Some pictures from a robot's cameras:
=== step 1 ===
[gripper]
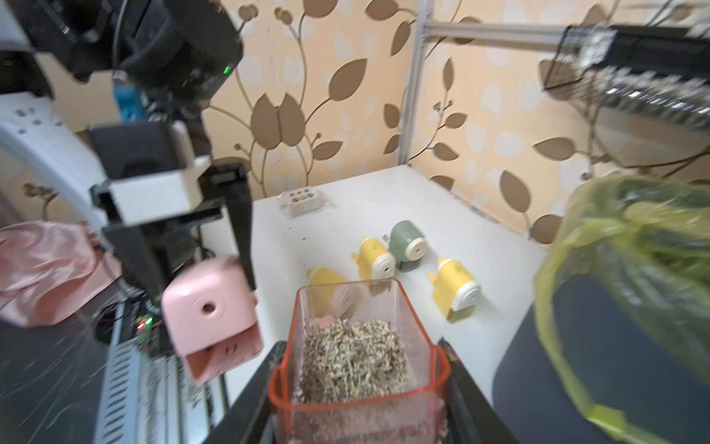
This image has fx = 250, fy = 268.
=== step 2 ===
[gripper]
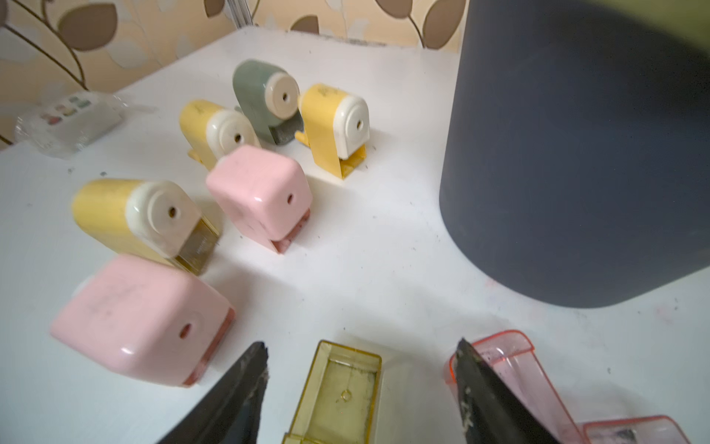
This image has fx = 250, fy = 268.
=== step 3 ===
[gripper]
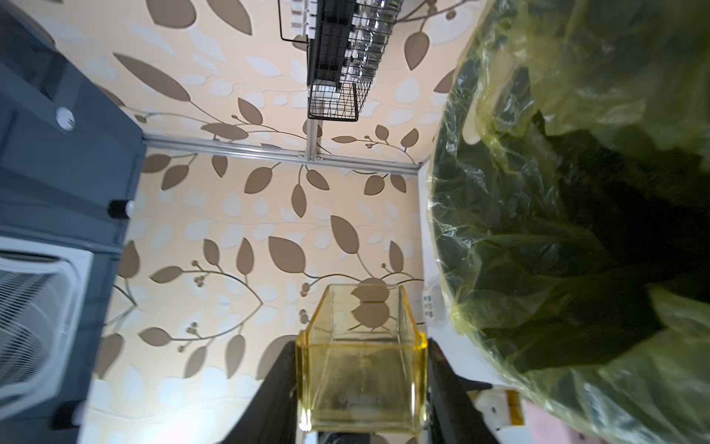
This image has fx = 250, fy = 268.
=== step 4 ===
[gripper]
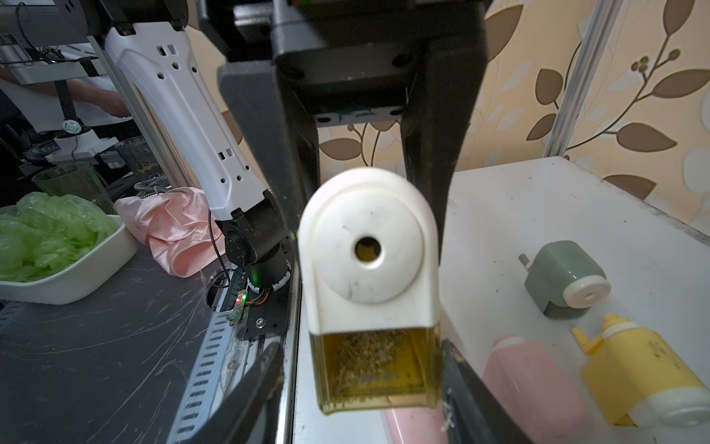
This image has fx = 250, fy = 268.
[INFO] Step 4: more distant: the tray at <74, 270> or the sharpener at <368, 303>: tray
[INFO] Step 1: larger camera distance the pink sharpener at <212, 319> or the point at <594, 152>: point at <594, 152>
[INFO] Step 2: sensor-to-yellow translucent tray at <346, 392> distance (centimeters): 17.2
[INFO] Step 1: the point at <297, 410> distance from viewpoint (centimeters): 6.5
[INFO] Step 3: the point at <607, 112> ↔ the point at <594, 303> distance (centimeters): 13.8
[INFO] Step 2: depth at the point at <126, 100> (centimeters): 46.1
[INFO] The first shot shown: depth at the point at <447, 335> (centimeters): 41.4
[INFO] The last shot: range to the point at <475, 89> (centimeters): 8.6
